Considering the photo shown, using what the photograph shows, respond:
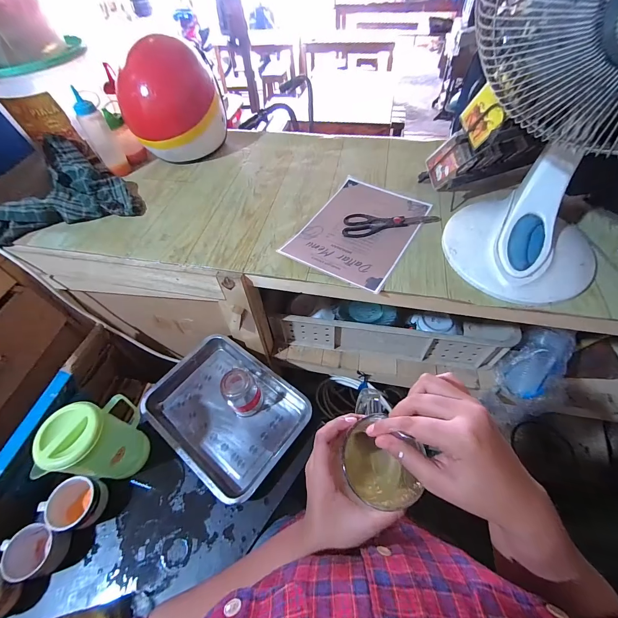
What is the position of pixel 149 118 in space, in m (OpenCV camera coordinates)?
(-0.393, -0.471, 0.739)

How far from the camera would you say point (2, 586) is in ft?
1.707

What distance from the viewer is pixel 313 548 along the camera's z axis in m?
0.294

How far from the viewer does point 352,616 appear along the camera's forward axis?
0.210m

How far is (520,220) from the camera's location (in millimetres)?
525

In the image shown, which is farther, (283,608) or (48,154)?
(48,154)

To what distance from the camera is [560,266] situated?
1.663ft

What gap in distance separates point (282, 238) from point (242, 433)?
1.489 ft

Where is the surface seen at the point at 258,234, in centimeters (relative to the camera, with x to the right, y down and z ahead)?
(-10.8, -15.8, 63.8)

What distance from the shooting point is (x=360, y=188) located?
0.718 meters

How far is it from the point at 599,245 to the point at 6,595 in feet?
4.095

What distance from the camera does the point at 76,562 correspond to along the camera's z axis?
58.2cm

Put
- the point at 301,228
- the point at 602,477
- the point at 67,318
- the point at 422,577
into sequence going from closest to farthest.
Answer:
the point at 422,577
the point at 301,228
the point at 67,318
the point at 602,477

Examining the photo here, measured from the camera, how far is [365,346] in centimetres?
80.8

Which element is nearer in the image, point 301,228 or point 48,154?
point 301,228

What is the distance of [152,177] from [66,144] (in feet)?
0.627

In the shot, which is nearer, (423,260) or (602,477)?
(423,260)

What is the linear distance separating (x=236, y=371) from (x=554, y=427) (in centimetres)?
124.3

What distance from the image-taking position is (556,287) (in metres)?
0.497

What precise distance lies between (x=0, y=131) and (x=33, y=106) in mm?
322

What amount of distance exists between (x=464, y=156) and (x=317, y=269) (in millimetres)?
364

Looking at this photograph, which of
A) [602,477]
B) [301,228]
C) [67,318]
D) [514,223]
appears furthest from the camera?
[602,477]

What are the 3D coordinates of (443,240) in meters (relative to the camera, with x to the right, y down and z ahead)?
(0.267, -0.137, 0.594)
